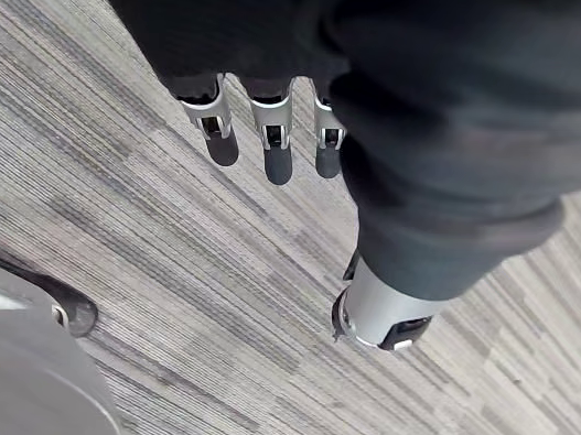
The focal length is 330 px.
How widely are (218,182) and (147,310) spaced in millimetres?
229

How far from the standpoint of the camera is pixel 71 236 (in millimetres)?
497

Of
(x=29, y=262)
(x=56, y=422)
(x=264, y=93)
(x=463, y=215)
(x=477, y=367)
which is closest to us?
(x=463, y=215)

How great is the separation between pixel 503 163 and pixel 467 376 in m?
0.931

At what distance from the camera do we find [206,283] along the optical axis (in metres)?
0.568

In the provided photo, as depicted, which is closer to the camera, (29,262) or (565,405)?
(29,262)

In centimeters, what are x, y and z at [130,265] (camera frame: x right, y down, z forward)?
(-23.9, 7.4, 52.7)

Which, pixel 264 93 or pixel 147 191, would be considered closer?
pixel 264 93

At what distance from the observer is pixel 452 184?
0.210 feet

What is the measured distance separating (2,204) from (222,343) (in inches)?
14.37

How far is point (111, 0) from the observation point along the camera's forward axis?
0.244 feet

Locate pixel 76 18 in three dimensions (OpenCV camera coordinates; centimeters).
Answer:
(-29.9, -28.0, 49.8)

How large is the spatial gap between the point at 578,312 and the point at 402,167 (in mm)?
1311

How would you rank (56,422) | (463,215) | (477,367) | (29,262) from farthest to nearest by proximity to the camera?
(477,367), (29,262), (56,422), (463,215)

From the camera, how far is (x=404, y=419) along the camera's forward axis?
2.376ft

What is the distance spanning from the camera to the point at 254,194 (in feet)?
1.940

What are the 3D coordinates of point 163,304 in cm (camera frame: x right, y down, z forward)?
(-19.8, 13.8, 54.6)

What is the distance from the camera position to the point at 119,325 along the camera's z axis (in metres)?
0.525

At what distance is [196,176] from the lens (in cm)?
55.7

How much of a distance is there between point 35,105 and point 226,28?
0.531 m

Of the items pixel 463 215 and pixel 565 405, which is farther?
pixel 565 405

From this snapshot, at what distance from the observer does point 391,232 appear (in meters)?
0.083

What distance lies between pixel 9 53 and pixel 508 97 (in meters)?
0.615
